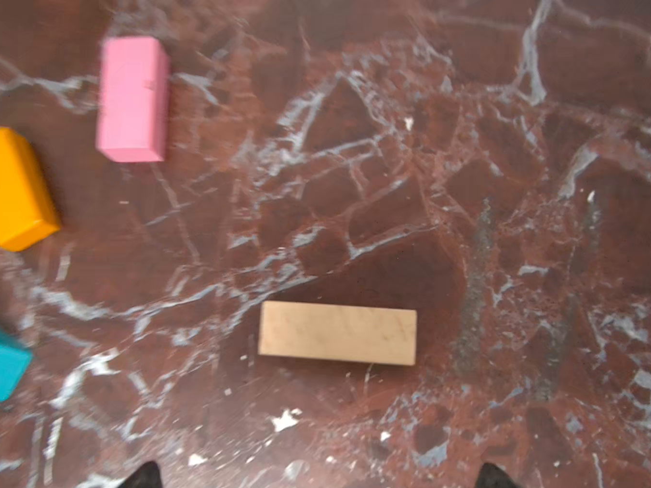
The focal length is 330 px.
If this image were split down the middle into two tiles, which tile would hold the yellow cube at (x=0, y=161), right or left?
Left.
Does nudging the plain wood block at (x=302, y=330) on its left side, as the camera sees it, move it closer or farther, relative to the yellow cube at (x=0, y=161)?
Farther.
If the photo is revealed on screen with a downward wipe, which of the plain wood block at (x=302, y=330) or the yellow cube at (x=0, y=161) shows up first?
The yellow cube.
